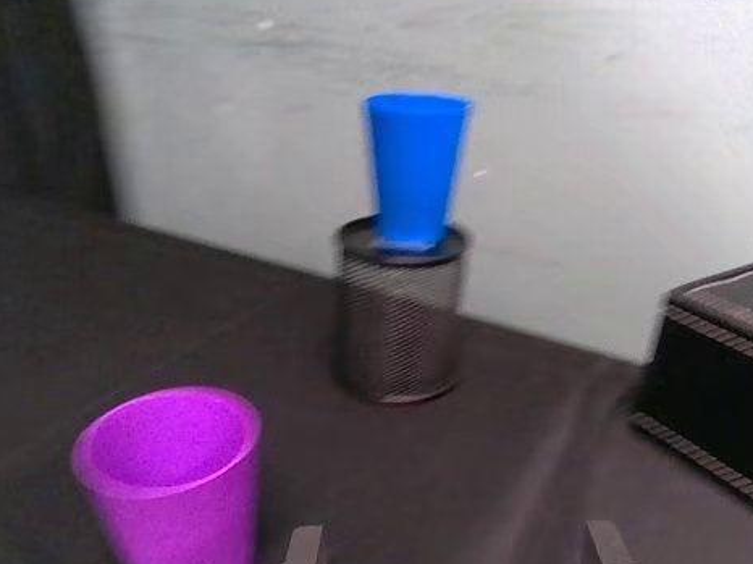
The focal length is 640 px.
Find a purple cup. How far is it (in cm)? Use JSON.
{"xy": [167, 464], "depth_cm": 28.1}
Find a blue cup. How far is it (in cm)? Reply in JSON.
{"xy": [417, 128], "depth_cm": 35.0}
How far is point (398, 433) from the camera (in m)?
0.380
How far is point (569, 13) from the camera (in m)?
0.623
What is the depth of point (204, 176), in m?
0.988
